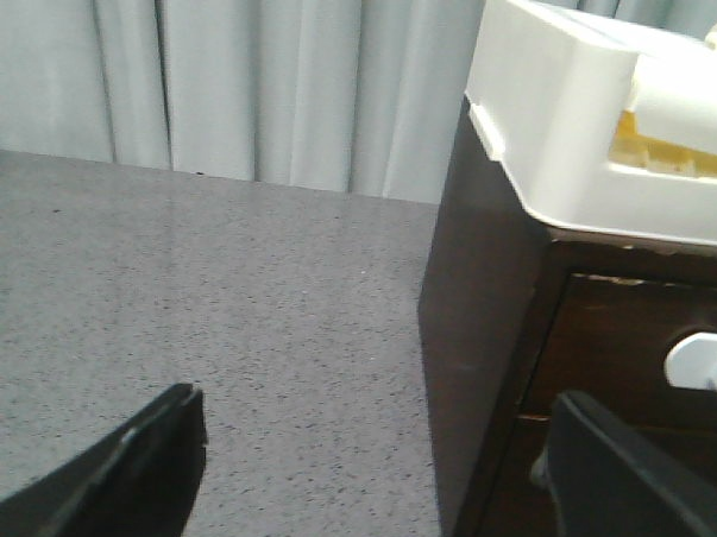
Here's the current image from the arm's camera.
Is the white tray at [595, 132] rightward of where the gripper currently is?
yes

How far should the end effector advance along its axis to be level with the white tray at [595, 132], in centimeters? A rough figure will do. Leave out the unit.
13

